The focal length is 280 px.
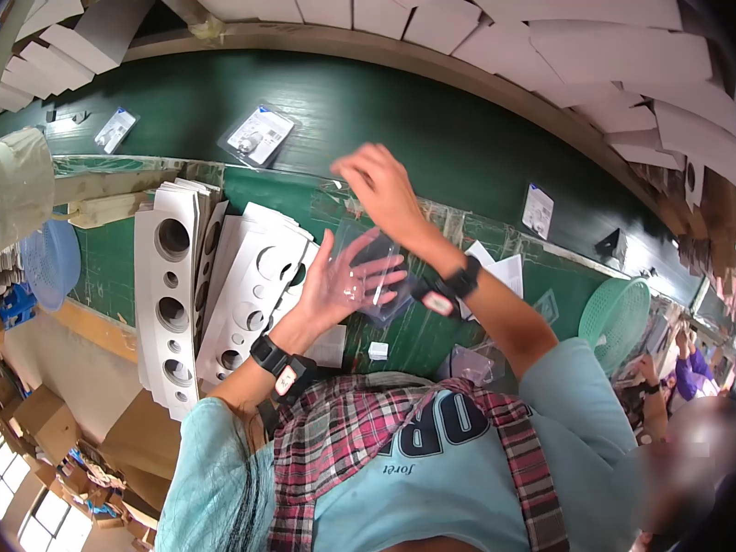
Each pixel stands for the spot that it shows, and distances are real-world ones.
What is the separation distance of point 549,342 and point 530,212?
276 mm

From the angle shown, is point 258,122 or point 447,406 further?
point 258,122

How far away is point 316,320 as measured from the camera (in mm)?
352

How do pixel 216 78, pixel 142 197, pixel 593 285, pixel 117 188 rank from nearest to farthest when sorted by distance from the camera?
pixel 117 188 < pixel 142 197 < pixel 216 78 < pixel 593 285

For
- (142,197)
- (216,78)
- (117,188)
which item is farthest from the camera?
(216,78)

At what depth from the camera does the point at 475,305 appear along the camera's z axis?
327 millimetres

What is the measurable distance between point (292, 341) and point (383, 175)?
229mm

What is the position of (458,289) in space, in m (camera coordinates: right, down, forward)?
(0.111, 0.017, 0.335)

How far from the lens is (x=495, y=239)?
0.489m

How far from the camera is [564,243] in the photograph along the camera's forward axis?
1.734 feet

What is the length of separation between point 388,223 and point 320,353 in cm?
33.0

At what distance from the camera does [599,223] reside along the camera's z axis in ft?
1.721

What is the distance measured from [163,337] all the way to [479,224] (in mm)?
563

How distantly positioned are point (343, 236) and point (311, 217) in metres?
0.062

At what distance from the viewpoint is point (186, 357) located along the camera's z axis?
0.361 metres

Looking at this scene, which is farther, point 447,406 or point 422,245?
point 422,245

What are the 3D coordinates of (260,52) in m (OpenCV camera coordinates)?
(-0.191, -0.412, 0.374)

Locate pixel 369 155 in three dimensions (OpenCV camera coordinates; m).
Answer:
(0.004, -0.140, 0.310)

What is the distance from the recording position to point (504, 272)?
518mm

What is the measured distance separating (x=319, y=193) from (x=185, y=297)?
0.263 m

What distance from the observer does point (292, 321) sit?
347 millimetres

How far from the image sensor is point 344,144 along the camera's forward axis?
46.3 centimetres
